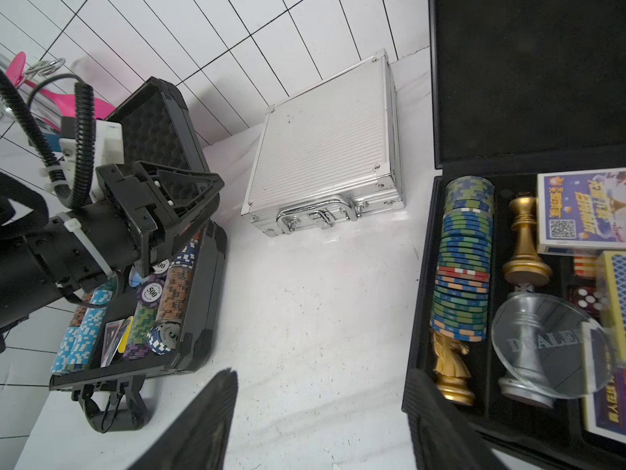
Would moving the gripper 12 cm in its pointing direction leave it still before the chrome handle seen at (317, 212)? Yes.
How far across, left or right, is the chrome handle seen at (317, 212) from the jaws? Left: 0.7 cm.
